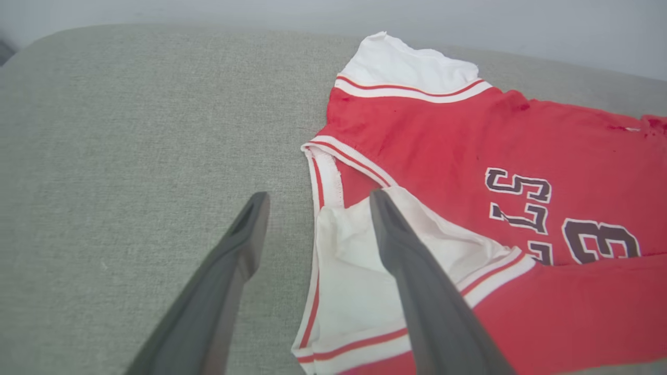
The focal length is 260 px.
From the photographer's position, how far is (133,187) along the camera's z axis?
19.1cm

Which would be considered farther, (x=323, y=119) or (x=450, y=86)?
(x=450, y=86)

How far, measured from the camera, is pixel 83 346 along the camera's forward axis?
0.146m

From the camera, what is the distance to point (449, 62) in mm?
298

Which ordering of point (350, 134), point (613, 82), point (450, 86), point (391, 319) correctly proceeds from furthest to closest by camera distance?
1. point (613, 82)
2. point (450, 86)
3. point (350, 134)
4. point (391, 319)

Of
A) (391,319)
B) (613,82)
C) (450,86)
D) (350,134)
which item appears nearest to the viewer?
(391,319)

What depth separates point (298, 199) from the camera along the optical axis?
20.0 centimetres

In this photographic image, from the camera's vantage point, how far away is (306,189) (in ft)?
0.670

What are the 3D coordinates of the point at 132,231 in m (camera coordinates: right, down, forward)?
(-0.141, 0.037, 0.177)

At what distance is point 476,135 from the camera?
0.236 metres

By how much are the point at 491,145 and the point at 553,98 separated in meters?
0.149

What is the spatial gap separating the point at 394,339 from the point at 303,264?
0.076 meters

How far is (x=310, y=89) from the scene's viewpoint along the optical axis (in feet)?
0.842

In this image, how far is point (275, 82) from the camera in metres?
0.257

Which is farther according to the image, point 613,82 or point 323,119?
point 613,82

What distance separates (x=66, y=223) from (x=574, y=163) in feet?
1.445

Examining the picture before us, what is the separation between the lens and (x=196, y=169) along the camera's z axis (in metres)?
0.203

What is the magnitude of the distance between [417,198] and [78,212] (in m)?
0.257

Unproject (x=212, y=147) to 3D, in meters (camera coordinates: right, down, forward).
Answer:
(-0.100, -0.027, 0.213)

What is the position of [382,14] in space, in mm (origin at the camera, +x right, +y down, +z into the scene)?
(89, -289, 443)

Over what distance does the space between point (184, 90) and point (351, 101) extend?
15.9 centimetres

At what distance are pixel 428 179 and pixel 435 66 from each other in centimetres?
15.6

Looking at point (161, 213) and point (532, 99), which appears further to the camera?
point (532, 99)
